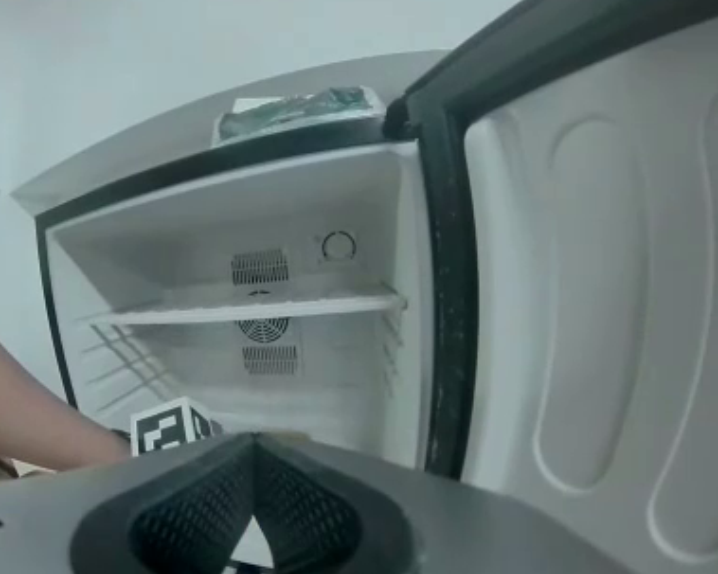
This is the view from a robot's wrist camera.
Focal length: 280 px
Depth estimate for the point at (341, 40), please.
425 millimetres
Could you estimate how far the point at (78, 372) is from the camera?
219 millimetres
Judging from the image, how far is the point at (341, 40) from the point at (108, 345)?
616 millimetres
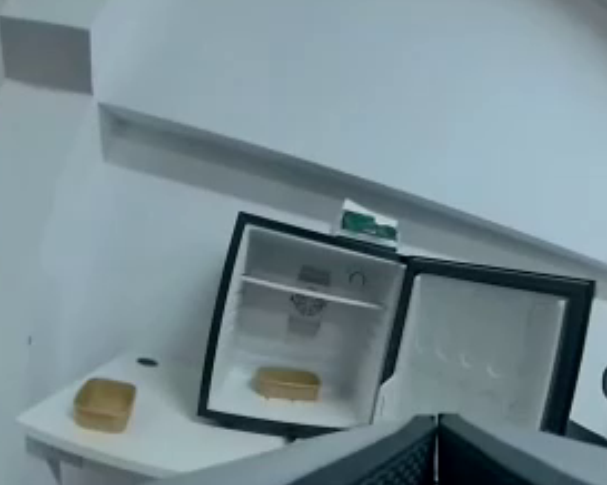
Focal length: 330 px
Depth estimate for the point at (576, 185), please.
1109 millimetres
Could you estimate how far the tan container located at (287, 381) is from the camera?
879 millimetres
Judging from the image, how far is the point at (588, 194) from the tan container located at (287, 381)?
1431 millimetres
